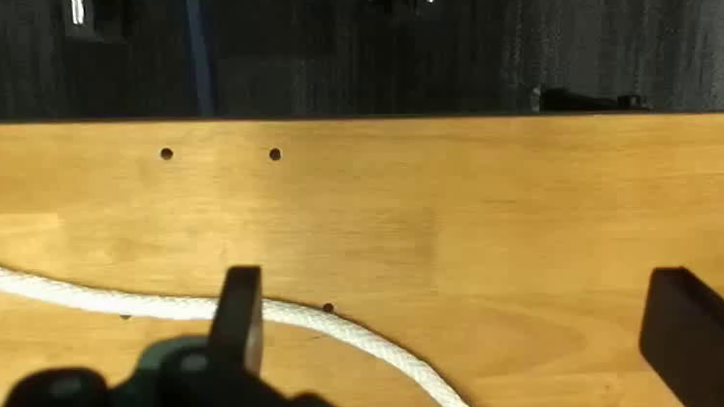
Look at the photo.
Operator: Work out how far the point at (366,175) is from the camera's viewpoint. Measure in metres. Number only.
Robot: 0.544
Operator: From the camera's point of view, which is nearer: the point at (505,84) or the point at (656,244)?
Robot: point at (656,244)
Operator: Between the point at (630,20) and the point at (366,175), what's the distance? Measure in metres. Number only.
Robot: 1.048
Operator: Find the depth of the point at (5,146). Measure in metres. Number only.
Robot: 0.506
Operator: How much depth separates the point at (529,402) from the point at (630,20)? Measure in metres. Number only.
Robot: 0.786
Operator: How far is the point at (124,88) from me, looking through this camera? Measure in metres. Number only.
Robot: 1.308
